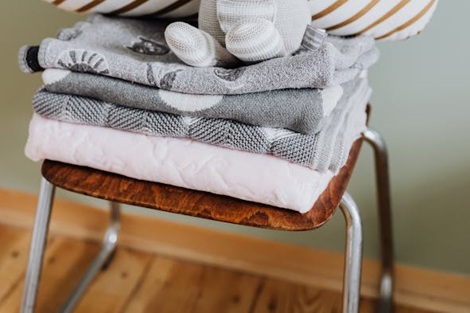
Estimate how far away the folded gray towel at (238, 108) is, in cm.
67.9
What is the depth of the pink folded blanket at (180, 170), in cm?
70.8
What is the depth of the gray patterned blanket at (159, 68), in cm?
72.1
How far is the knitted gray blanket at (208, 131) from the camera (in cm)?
70.0
